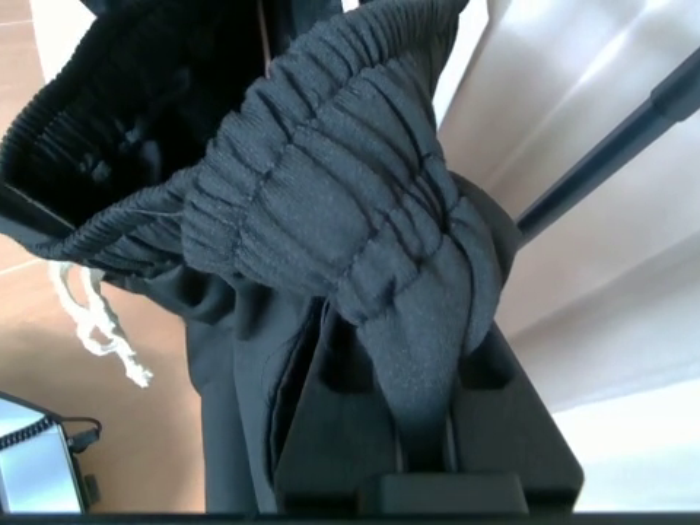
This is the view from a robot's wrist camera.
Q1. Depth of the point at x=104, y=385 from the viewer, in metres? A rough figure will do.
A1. Close to 1.16 metres.

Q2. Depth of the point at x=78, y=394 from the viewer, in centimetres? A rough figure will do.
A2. It's 114 centimetres away.

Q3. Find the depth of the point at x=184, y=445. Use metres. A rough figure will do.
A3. It's 1.15 metres away.

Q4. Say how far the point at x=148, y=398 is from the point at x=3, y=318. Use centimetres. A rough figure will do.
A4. Somewhere around 42 centimetres.

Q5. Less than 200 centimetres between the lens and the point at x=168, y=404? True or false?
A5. True.

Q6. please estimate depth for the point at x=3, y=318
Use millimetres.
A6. Roughly 1180 millimetres from the viewpoint.

